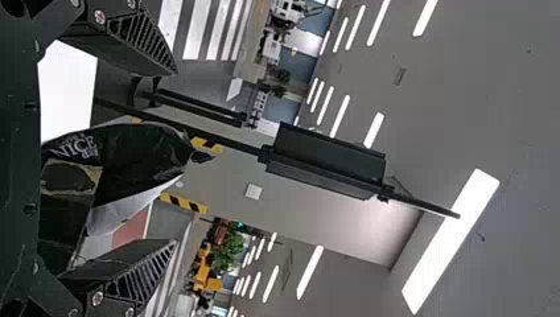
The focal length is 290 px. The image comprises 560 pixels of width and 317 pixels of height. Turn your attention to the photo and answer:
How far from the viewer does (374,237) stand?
2623mm

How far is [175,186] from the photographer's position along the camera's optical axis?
253.5 cm

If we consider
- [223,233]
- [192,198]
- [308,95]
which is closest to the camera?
[192,198]

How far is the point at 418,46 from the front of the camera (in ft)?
12.337

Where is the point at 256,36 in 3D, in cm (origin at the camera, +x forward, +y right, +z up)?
(627.8, -52.3, 266.0)

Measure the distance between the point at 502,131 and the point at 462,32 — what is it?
4.606 feet

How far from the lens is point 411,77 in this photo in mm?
3682

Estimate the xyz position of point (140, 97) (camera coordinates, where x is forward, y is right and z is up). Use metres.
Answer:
(2.250, -1.107, 0.474)

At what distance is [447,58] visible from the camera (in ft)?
9.858

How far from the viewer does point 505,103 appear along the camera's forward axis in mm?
2072

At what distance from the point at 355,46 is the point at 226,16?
414.6cm

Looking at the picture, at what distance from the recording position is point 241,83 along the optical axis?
7439mm

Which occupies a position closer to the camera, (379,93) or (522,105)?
(522,105)

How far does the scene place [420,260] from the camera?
2.409 metres

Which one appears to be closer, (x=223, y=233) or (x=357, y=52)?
(x=357, y=52)

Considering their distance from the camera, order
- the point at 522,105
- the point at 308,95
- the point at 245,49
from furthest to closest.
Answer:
the point at 308,95 → the point at 245,49 → the point at 522,105

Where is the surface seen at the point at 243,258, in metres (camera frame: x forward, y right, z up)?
(8.735, -1.131, -3.104)

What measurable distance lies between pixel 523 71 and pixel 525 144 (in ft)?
1.889

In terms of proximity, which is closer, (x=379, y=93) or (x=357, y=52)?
(x=379, y=93)

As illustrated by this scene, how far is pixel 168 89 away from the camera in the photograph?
9.282ft

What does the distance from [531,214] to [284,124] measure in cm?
152.1

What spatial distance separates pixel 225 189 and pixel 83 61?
209.1 cm

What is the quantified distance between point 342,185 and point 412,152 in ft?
5.762
